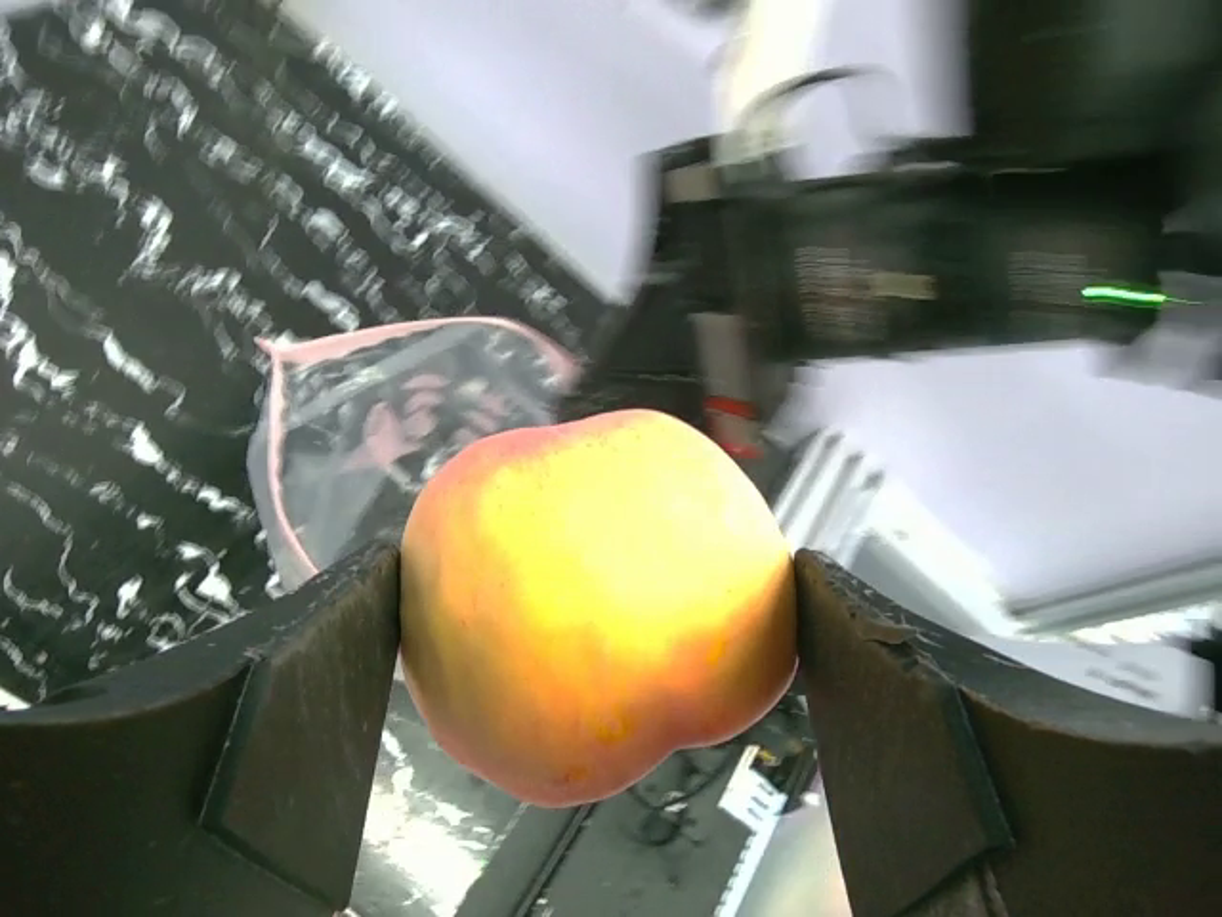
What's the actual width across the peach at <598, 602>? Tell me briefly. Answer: The estimated width of the peach at <598, 602> is 72 millimeters.
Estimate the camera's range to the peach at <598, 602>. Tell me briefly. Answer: In camera coordinates, the peach at <598, 602> has a depth of 119 millimeters.
